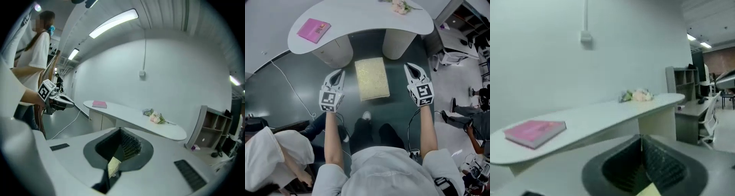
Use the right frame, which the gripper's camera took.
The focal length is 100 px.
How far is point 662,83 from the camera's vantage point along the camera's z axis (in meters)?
1.176

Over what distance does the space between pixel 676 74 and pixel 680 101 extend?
91.5 cm

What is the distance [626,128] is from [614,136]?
14.1cm

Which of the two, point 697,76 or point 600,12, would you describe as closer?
point 600,12

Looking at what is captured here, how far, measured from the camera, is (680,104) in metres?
1.286

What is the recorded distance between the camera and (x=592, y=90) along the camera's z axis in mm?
881

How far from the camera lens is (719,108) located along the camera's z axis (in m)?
1.997

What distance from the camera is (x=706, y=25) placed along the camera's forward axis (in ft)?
6.098

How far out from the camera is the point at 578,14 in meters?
0.759

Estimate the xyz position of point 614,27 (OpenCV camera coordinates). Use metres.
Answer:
(-0.010, -0.694, 0.894)

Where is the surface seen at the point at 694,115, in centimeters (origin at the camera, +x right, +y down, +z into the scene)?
(87.0, 22.1, 88.7)

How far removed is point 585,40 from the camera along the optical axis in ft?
2.610

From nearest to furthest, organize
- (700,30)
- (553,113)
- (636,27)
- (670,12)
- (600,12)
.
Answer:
(553,113) → (600,12) → (636,27) → (670,12) → (700,30)

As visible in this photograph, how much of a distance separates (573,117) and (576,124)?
0.134 metres

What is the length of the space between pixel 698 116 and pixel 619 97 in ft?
2.971

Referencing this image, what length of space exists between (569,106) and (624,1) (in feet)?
4.075

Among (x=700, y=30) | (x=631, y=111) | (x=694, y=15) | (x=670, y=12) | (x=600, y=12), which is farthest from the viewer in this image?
(x=700, y=30)

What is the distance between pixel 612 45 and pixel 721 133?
2.254m

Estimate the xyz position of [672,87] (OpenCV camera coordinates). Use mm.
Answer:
(749, -124, 1149)

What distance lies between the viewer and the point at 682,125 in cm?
110.9

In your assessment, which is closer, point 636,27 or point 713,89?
point 636,27

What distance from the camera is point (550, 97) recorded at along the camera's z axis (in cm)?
76.1

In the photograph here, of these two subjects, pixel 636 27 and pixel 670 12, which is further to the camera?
pixel 670 12
